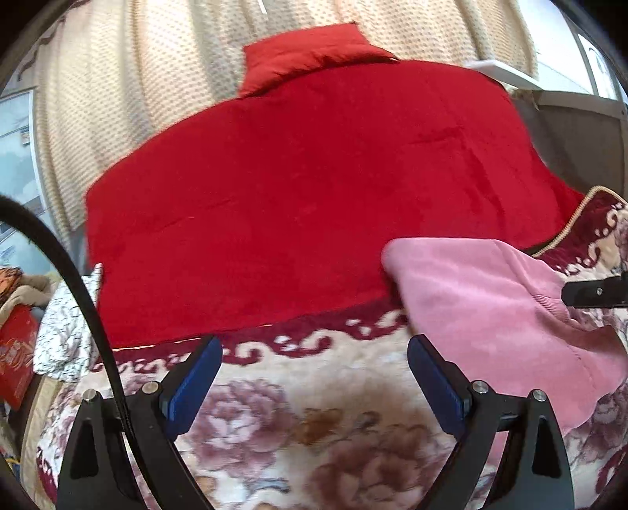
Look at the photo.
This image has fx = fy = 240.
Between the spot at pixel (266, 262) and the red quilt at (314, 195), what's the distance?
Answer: 157 mm
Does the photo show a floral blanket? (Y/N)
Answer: Y
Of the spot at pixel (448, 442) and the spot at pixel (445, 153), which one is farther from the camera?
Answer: the spot at pixel (445, 153)
